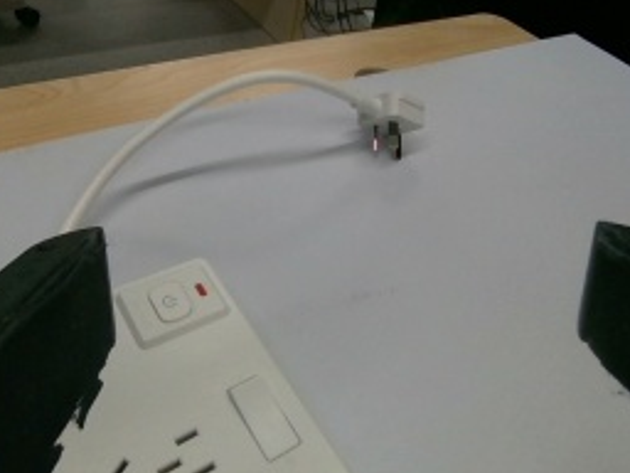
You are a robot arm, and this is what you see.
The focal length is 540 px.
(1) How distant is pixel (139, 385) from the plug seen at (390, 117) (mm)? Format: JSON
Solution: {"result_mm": 220}
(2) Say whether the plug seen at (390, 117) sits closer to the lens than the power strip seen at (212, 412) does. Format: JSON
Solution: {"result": false}
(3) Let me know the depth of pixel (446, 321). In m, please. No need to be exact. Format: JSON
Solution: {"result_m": 0.27}
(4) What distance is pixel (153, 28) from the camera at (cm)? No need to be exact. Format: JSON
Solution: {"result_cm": 167}
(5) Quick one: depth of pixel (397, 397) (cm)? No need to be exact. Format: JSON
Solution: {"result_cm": 23}
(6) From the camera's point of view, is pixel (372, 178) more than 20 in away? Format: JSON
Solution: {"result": false}
